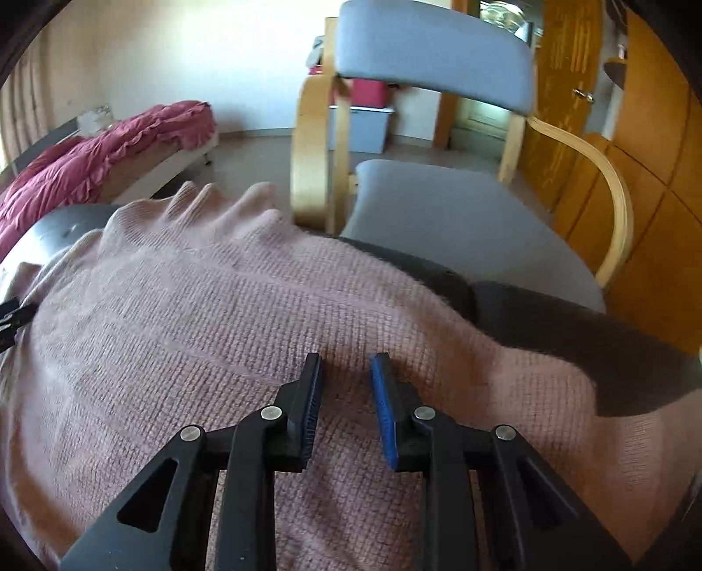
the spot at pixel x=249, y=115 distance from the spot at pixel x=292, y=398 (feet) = 8.1
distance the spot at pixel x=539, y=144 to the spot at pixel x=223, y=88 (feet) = 8.4
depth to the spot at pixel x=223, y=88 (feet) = 5.3
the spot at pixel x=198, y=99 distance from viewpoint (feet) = 5.6
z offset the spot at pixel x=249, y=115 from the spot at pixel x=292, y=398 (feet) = 5.7
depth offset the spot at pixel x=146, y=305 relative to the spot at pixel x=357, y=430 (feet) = 0.1
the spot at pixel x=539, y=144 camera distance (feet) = 4.5
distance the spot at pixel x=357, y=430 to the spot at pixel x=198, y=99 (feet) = 9.0
